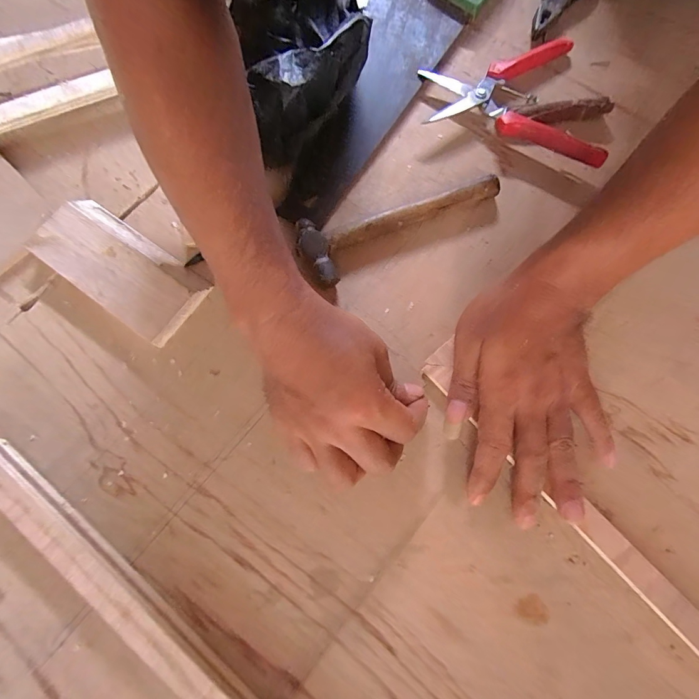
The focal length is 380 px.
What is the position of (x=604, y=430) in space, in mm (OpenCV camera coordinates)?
(188, 60, 283)

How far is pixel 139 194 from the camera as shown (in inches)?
14.41

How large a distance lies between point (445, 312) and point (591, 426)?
5.46 inches

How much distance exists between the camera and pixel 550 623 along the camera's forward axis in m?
0.27

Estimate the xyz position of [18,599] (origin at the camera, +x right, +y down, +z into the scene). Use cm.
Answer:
(-24.0, 18.1, 27.8)

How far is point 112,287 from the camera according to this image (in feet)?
1.05

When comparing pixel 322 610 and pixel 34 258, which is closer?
pixel 322 610

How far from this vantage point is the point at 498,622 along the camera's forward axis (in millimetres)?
267

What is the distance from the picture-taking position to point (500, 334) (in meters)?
0.27

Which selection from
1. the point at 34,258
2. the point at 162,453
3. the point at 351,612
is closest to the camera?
the point at 351,612

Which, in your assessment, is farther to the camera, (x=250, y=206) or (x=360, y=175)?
(x=360, y=175)

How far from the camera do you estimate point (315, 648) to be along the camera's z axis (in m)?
0.27

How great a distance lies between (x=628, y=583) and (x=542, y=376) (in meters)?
0.15

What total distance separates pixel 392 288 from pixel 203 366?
0.574 ft

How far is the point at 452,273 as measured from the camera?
34.1 centimetres

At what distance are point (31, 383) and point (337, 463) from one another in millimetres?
266

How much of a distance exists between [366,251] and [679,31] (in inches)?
19.07

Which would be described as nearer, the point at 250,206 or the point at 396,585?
the point at 250,206

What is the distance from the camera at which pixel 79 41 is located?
374mm

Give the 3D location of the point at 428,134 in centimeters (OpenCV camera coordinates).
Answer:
(7.7, -20.9, 37.3)

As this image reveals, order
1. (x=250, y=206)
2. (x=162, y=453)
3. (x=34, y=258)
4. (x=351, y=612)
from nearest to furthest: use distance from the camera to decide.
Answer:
(x=250, y=206), (x=351, y=612), (x=162, y=453), (x=34, y=258)

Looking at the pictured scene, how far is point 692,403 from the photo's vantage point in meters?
0.30

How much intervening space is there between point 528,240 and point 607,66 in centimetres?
21.4
